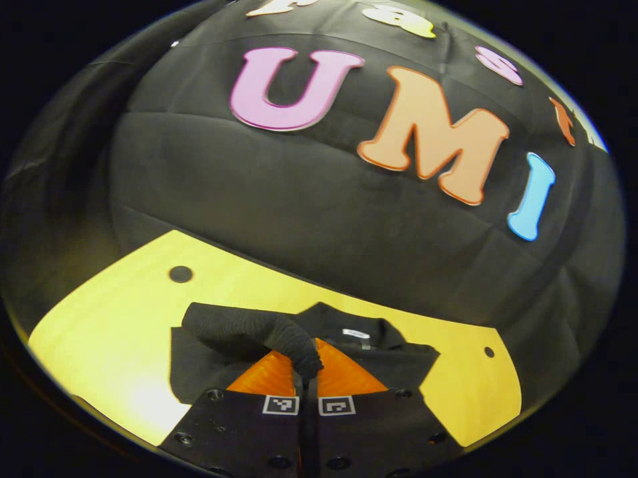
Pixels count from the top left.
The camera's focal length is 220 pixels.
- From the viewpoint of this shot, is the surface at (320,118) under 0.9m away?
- yes
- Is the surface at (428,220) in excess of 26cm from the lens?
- yes
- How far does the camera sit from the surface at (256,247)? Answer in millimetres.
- Close to 491mm.
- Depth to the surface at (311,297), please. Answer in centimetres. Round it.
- 42cm.
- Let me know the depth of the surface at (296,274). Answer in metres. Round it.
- About 0.52m from the camera.
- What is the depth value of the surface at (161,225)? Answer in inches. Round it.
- Maybe 19in.
